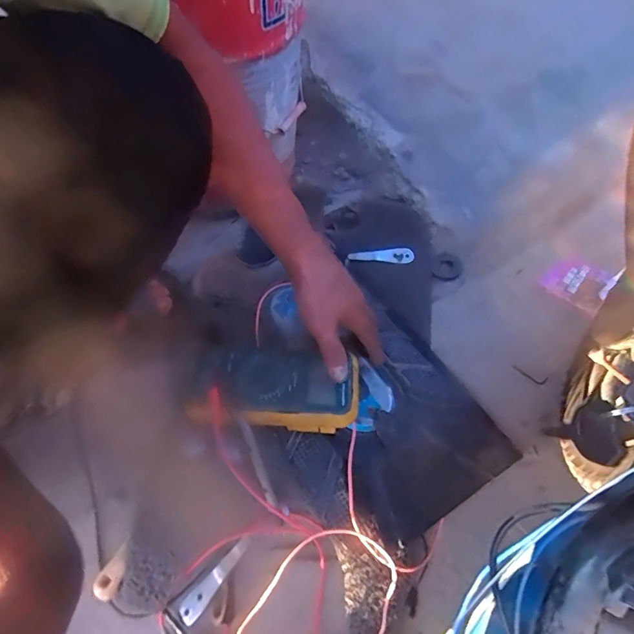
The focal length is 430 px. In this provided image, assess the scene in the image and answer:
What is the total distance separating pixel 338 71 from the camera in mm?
832

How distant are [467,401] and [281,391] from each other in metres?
0.240

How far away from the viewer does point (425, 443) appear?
19.66 inches

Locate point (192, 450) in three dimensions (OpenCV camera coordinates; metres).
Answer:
(-0.147, 0.157, 0.511)

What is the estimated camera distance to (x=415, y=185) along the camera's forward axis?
73.0 centimetres

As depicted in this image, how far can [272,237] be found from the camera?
445 mm

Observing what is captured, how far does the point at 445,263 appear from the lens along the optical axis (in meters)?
0.683

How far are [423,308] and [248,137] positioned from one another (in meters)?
0.358

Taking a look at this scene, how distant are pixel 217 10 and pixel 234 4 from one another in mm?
20

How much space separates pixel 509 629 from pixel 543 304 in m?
0.529

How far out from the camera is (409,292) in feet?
2.219

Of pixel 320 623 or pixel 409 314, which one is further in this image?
pixel 409 314

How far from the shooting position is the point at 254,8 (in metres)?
0.489

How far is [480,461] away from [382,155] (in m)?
0.524

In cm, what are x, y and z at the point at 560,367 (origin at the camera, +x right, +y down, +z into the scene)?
(31.1, 6.5, 55.2)

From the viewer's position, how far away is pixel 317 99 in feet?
2.619

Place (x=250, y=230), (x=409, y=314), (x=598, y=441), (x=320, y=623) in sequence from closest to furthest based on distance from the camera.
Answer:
(x=320, y=623), (x=598, y=441), (x=409, y=314), (x=250, y=230)

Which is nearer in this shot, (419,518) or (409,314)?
(419,518)

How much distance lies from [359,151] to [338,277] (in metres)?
0.398

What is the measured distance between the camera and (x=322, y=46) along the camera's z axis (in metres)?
0.806

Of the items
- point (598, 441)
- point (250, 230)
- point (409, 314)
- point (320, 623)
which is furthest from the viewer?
point (250, 230)

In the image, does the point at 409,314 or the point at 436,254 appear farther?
the point at 436,254

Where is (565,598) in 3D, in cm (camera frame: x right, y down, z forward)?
(11.3, 12.8, 19.8)
